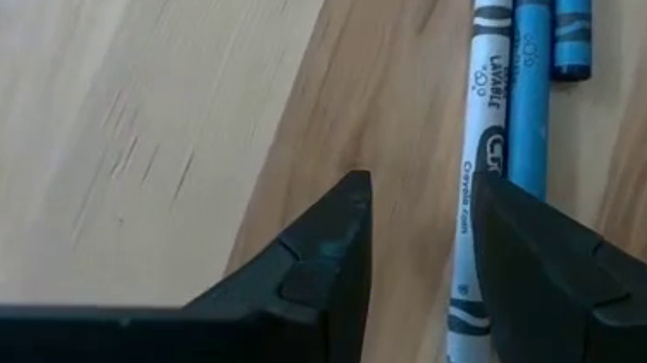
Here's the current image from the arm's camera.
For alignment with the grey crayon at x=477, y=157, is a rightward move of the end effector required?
yes
